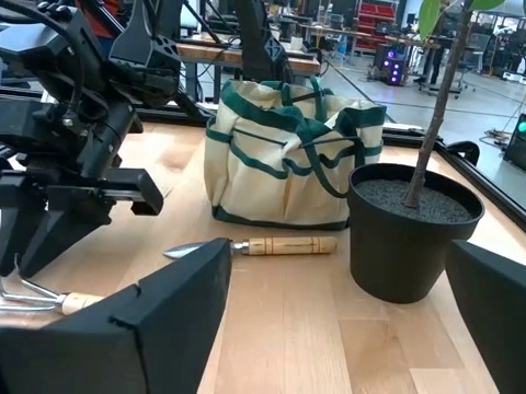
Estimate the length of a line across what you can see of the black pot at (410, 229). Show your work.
Physical size ≈ 10.0 cm
Opposite edges: (351, 233), (472, 233)
Size in the image = 472 - 351 = 121 px
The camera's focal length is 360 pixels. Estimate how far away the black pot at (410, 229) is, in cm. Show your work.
Depth = focal length × physical size / size in the image = 360 × 10.0 / 121 = 29.8 cm
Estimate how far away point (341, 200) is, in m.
0.368
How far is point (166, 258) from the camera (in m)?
0.335
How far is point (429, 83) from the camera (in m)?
5.038
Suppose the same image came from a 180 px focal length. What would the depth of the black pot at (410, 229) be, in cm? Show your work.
Depth = focal length × physical size / size in the image = 180 × 10.0 / 121 = 14.9 cm
